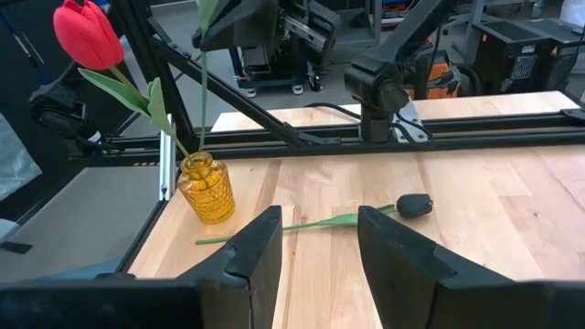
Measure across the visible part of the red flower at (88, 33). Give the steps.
True size ≈ 3.5 cm
Edges: (63, 47), (109, 22)
Apparent size = √((109 − 63)² + (47 − 22)²) = 52 px
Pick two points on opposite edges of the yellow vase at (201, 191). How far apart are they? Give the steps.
True size ≈ 6.8 cm
Edges: (187, 201), (227, 174)
Apparent size = √((227 − 187)² + (201 − 174)²) = 48 px
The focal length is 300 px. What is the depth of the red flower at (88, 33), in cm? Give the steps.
Depth = focal length × true size ÷ apparent size = 300 × 3.5 ÷ 52 = 20.2 cm
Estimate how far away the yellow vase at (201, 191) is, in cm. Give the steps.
Depth = focal length × true size ÷ apparent size = 300 × 6.8 ÷ 48 = 42.5 cm
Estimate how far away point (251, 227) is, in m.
0.084
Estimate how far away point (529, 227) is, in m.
0.373
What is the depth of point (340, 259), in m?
0.376
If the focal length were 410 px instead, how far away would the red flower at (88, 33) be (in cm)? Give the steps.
Depth = focal length × true size ÷ apparent size = 410 × 3.5 ÷ 52 = 27.6 cm
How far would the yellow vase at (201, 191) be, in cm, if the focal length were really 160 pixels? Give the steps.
Depth = focal length × true size ÷ apparent size = 160 × 6.8 ÷ 48 = 22.7 cm
